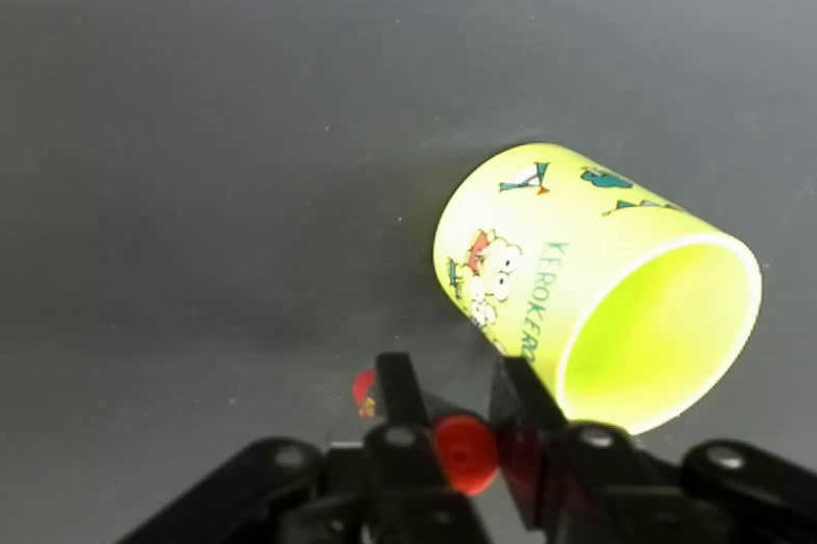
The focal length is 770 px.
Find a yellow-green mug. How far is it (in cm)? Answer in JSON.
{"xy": [606, 288], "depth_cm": 25.0}
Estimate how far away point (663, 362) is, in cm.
30.9
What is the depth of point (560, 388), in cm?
26.8
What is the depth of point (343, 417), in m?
0.376
